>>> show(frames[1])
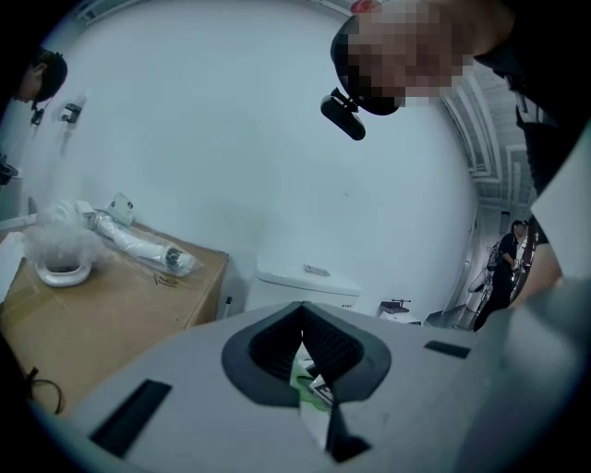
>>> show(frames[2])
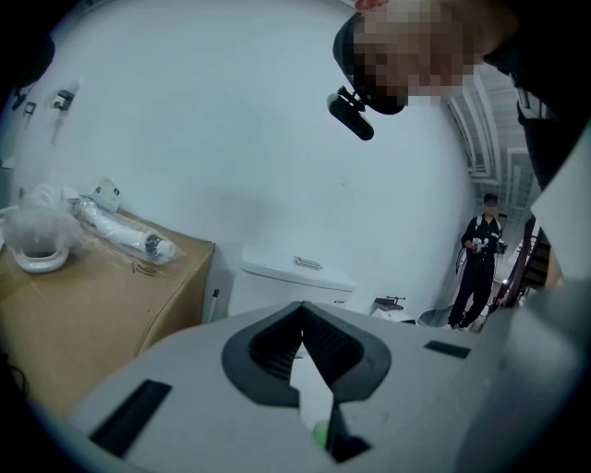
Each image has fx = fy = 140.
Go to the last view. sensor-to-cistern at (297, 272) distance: 337 millimetres
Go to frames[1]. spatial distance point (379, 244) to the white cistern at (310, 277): 524 millimetres
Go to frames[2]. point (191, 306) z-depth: 288 millimetres
